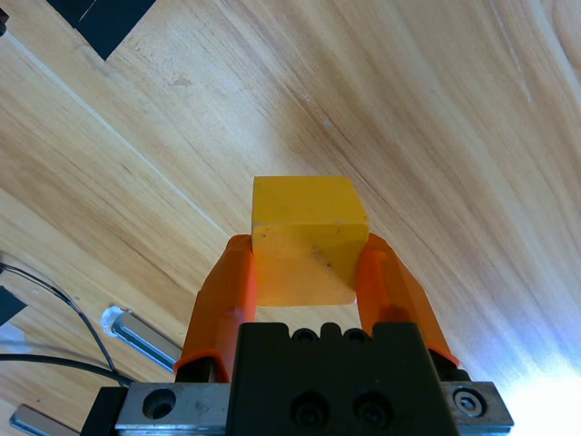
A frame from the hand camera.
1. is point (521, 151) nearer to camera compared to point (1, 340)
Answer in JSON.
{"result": true}
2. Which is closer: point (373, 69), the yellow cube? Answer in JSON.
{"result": "yellow cube"}
